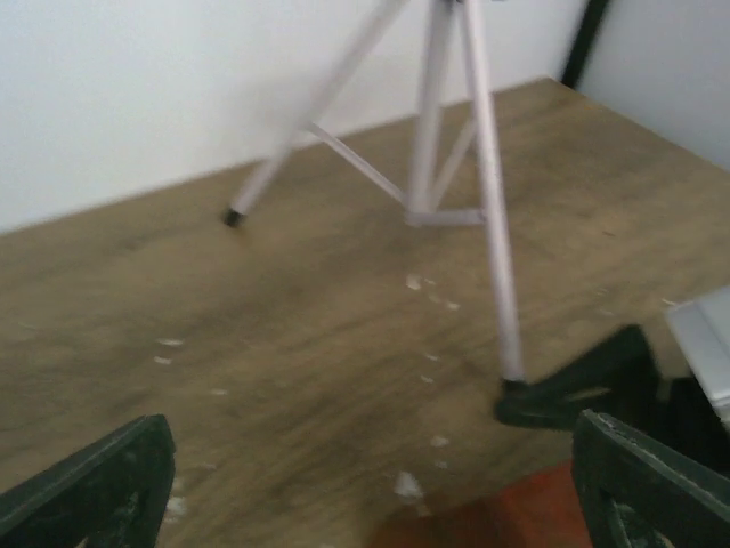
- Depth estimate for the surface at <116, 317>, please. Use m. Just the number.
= 0.413
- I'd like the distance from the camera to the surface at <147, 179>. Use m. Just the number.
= 0.537
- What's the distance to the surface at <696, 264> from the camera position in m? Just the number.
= 0.482
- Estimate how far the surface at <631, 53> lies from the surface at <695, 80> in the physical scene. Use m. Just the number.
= 0.113
